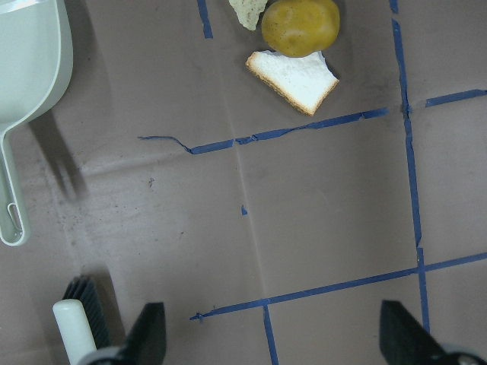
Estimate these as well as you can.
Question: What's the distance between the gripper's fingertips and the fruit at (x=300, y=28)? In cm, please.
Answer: 33.3

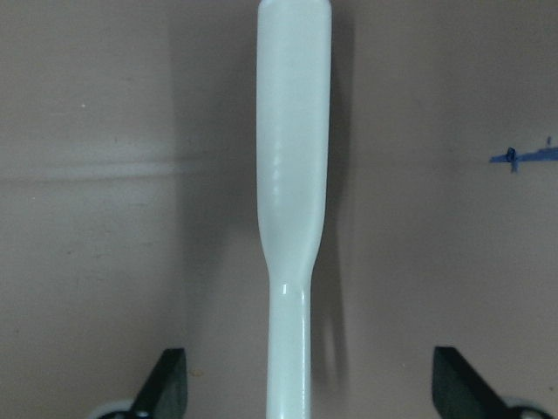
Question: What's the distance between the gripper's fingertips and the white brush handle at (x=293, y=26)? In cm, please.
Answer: 15.3

